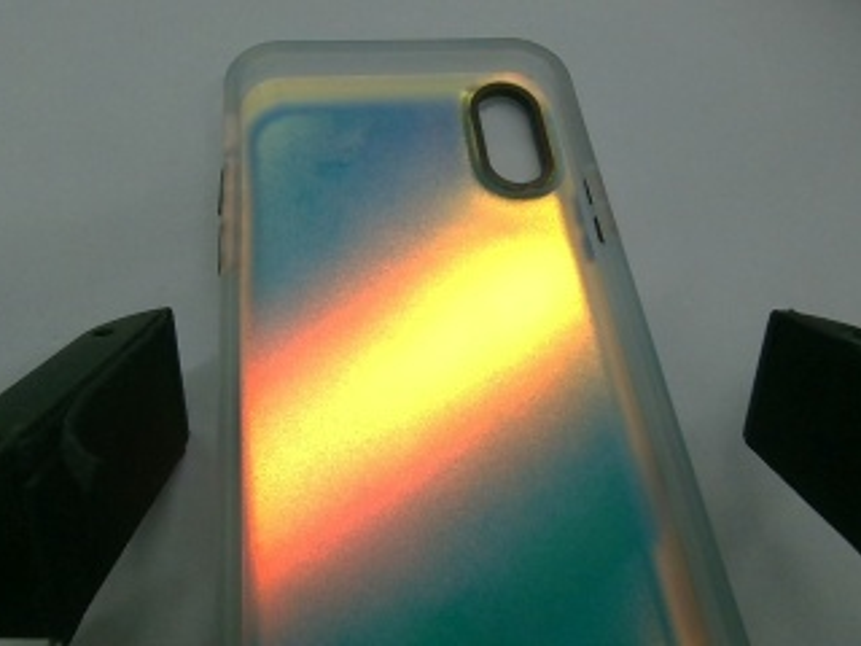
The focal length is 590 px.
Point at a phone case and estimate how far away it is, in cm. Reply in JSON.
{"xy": [426, 375], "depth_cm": 10.6}
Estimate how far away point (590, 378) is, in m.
0.109
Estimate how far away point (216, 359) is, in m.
0.103
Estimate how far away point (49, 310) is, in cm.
10.4
